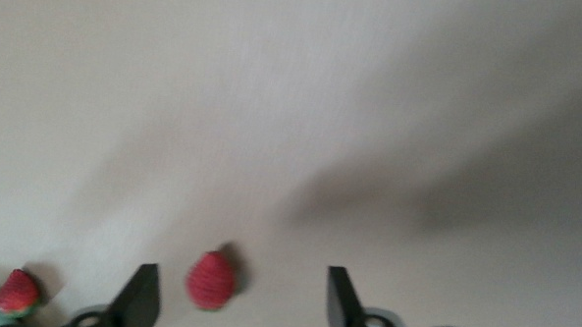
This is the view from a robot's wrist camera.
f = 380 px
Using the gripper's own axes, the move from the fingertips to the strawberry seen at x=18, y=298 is 7.6 in to the left, 3.3 in down and 5.4 in forward.
